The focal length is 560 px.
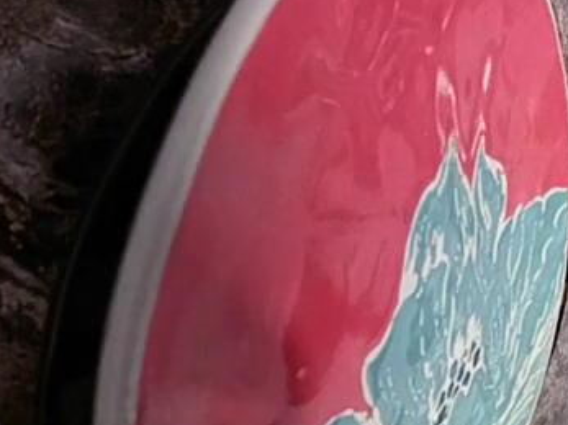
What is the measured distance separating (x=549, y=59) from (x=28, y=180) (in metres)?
0.164

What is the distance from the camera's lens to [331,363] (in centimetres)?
11.8

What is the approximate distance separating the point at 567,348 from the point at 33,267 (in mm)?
341

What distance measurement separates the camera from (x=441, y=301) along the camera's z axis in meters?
0.156

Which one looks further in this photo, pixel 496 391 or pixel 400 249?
pixel 496 391

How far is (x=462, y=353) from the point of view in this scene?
17.1 centimetres

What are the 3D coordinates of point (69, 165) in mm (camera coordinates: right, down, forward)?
(-42, -9, 105)

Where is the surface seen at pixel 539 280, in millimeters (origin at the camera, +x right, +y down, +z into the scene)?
(100, 27, 204)

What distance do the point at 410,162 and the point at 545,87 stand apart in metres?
0.081

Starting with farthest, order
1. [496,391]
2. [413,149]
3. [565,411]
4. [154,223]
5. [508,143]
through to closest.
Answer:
[565,411] > [496,391] > [508,143] > [413,149] > [154,223]

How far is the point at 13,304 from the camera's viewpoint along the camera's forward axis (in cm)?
10.1

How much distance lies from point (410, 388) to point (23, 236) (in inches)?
4.24

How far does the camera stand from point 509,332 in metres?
0.196

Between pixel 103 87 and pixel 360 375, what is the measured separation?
0.284ft

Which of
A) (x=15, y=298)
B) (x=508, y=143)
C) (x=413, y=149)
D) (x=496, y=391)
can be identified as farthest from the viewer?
(x=496, y=391)

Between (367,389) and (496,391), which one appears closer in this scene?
(367,389)

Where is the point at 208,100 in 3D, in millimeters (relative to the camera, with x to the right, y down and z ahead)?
(-10, -14, 70)

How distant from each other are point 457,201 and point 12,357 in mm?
120

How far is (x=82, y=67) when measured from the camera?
0.339 feet

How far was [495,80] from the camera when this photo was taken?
0.506 ft

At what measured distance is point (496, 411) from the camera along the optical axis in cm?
19.6

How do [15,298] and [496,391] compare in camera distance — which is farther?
[496,391]

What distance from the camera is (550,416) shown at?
13.43 inches
